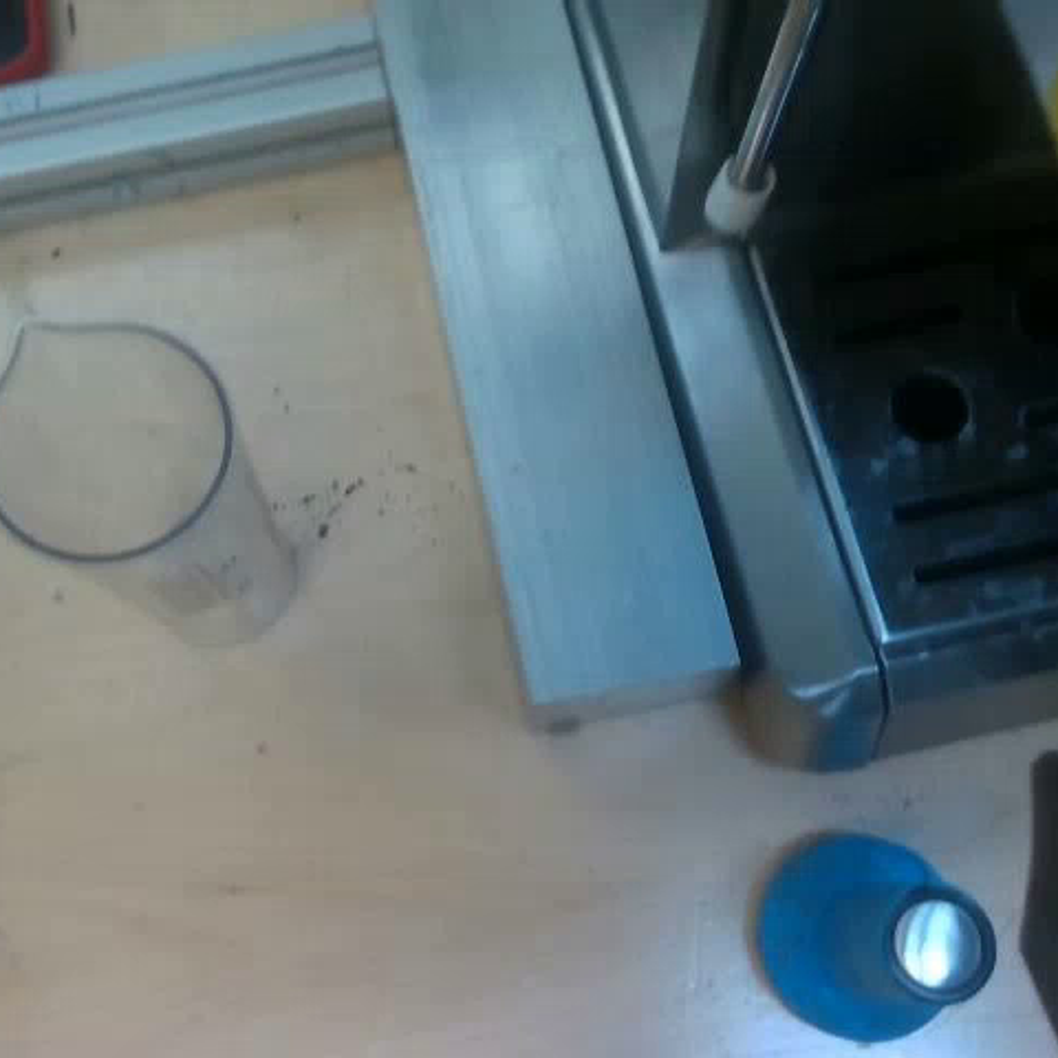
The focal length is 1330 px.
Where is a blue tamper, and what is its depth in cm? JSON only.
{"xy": [871, 937], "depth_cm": 28.5}
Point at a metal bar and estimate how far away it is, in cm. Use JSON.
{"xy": [574, 419], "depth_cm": 32.6}
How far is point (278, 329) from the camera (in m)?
0.392
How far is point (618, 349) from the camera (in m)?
0.330
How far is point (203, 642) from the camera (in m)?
0.360
